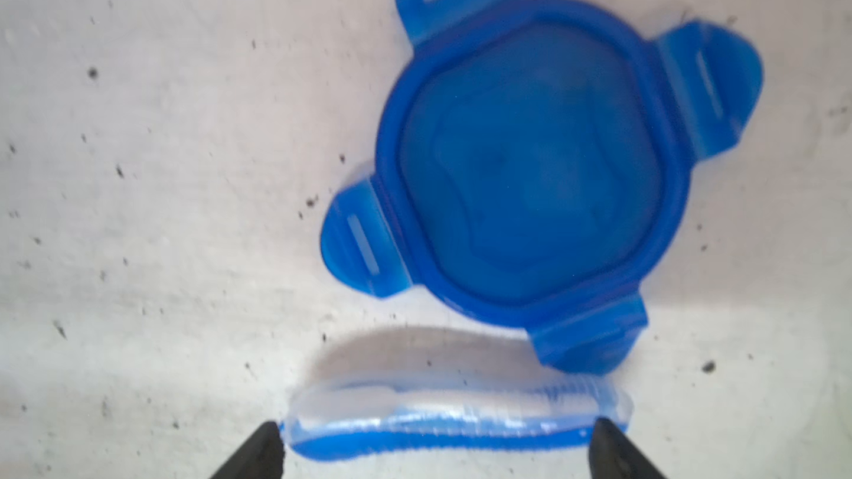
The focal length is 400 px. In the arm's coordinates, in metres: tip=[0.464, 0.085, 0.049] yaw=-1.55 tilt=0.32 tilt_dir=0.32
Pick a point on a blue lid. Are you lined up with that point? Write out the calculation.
Blue lid: pixel (552, 121)
Spot straight below the gripper: (447, 348)
Error right in the image ≈ 0.030 m
Error up in the image ≈ 0.070 m
Image right, in the arm's axes = (cos(yaw), sin(yaw)) = (cos(-1.55), sin(-1.55)) = (0.021, -1.000)
Image up, in the arm's axes = (-sin(yaw), cos(yaw)) = (1.000, 0.021)
Move = error right × image right + error up × image up = 0.030 × (0.021, -1.000) + 0.070 × (1.000, 0.021) = (0.071, -0.029) m
Target = tip + move = (0.464, 0.085) + (0.071, -0.029) = (0.535, 0.056) m
Distance to move = √(0.071² + (-0.029)²) = 0.077 m
Lined up (within 0.02 m)? 0.077 ≥ 0.02, so no
